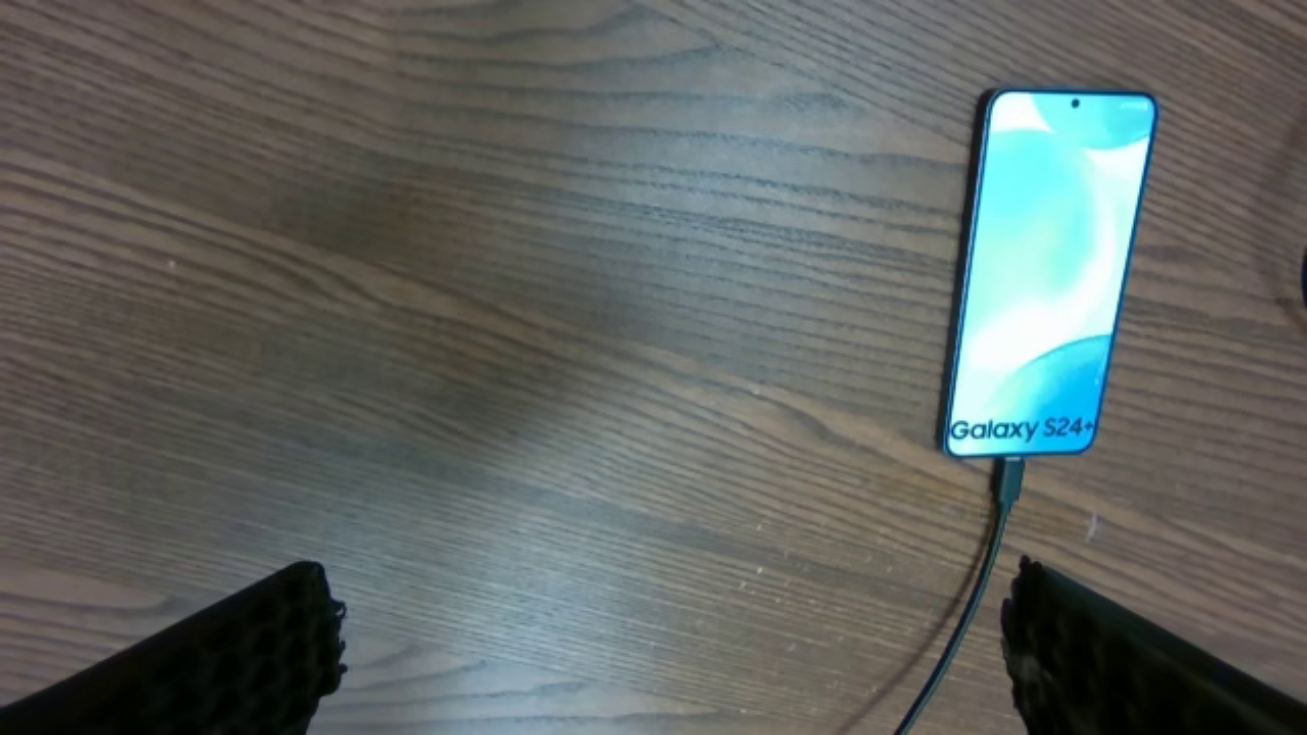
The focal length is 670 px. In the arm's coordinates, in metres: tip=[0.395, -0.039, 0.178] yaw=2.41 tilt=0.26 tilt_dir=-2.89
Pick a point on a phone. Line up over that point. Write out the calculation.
Phone: at (1065, 141)
Where the gripper would land: (587, 344)
Offset right in the picture ≈ 0.195 m
Offset up in the picture ≈ 0.084 m
Picture right, in the arm's axes = (cos(yaw), sin(yaw)) = (cos(2.41), sin(2.41)) = (-0.744, 0.668)
Picture up, in the arm's axes = (-sin(yaw), cos(yaw)) = (-0.668, -0.744)
Move = offset right × picture right + offset up × picture up = 0.195 × (-0.744, 0.668) + 0.084 × (-0.668, -0.744) = (-0.201, 0.068) m
Goal = tip + move = (0.395, -0.039) + (-0.201, 0.068) = (0.194, 0.029) m
Distance to move = √((-0.201)² + 0.068²) = 0.212 m
Lined up before moving (within 0.02 m)? 0.212 ≥ 0.02, so no
